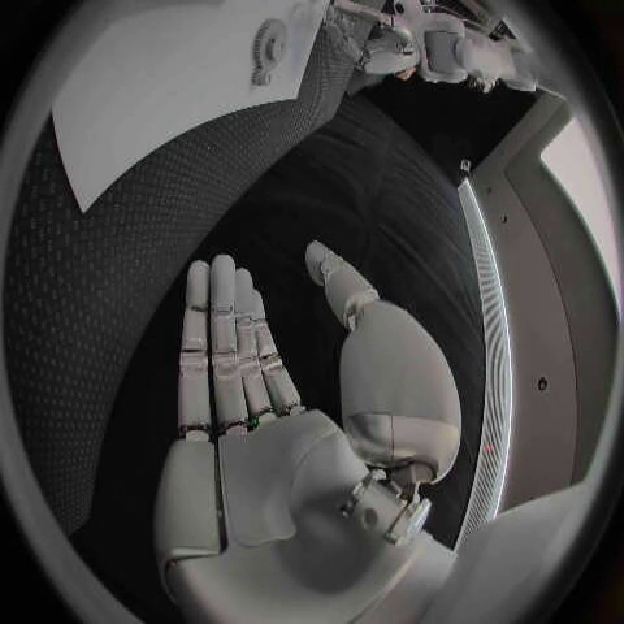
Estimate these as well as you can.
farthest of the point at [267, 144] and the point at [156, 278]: the point at [267, 144]
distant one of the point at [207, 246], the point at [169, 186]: the point at [207, 246]
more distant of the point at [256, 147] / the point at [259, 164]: the point at [259, 164]
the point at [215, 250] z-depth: 27 cm
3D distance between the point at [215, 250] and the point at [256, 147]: 17 cm
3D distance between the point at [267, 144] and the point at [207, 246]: 20 cm
